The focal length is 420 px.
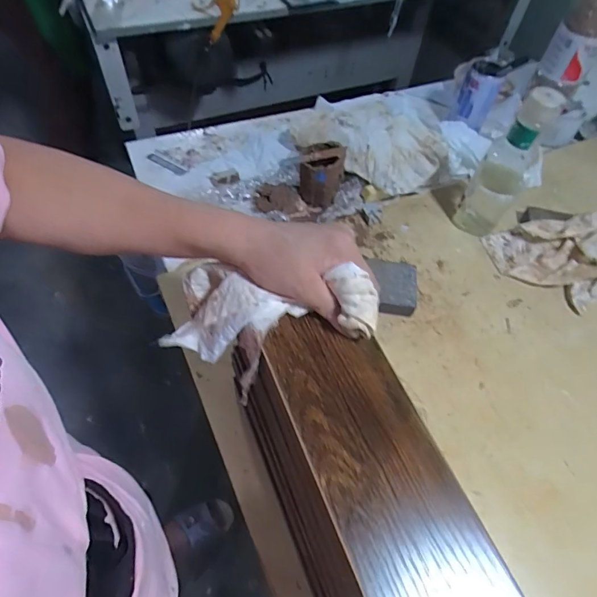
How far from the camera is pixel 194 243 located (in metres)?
0.33

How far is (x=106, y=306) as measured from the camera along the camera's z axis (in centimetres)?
148.3

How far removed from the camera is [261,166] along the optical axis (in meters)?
0.70

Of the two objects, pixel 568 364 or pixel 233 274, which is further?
pixel 568 364

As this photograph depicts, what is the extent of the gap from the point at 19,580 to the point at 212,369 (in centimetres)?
29.1

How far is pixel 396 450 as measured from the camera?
0.909 ft

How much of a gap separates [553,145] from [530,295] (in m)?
0.35

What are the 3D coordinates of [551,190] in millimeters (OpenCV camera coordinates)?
(437, -187, 719)

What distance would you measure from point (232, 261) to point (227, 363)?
0.18m

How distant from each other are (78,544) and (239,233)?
9.13 inches

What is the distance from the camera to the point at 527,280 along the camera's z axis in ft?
1.89

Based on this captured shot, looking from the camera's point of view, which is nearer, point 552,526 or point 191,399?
point 552,526

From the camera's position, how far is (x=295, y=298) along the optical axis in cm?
32.0

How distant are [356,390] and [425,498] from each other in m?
0.08

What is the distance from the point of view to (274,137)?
74.0cm

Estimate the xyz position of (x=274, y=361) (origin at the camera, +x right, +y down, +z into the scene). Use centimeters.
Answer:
(-1.8, 4.6, 30.7)

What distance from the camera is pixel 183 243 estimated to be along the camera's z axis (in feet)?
1.10

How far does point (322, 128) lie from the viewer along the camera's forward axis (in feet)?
2.26

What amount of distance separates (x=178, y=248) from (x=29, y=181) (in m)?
0.12

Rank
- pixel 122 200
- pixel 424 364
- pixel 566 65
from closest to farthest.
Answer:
1. pixel 122 200
2. pixel 424 364
3. pixel 566 65

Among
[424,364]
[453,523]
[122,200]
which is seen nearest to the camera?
[453,523]

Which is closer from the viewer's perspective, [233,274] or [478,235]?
[233,274]

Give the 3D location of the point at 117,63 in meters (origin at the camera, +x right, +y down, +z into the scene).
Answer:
(-0.430, -0.559, 0.993)
